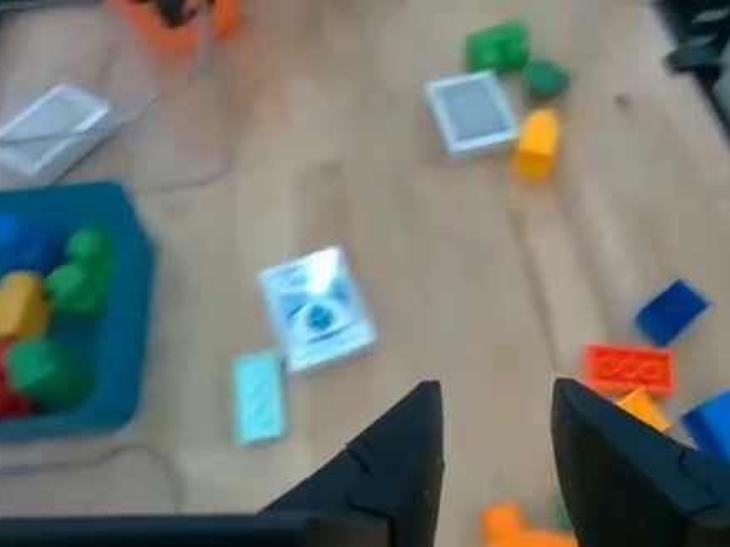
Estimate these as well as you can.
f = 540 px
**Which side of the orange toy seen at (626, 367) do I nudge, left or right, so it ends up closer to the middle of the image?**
right

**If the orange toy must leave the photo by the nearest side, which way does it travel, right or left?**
right

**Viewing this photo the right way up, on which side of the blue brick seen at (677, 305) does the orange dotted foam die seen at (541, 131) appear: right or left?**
left

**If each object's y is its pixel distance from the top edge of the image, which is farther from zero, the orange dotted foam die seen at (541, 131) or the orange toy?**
the orange toy

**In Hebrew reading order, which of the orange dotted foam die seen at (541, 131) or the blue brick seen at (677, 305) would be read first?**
the blue brick

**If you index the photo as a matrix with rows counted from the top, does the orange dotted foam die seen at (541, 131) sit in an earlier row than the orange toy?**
yes

